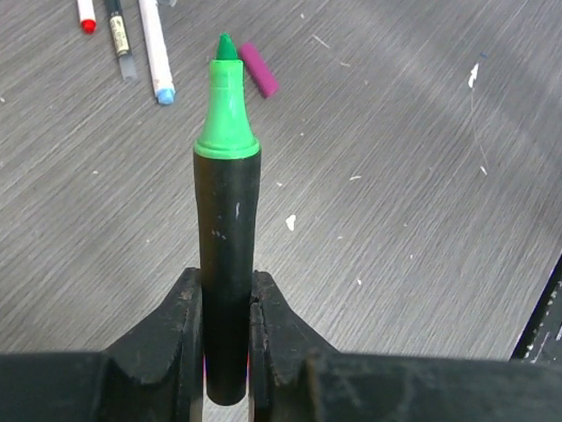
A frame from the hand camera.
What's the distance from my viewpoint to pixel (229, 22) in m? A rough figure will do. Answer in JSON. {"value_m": 0.34}
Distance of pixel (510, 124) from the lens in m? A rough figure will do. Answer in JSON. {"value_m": 0.43}
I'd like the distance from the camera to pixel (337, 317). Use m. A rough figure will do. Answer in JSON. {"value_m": 0.31}
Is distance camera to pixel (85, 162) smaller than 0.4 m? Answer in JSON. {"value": true}
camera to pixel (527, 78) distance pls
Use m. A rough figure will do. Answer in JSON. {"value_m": 0.46}
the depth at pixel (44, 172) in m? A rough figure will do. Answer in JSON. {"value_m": 0.26}
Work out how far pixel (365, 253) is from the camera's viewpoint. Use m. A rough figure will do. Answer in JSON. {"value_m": 0.33}
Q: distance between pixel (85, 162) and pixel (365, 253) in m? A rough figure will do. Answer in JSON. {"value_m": 0.20}
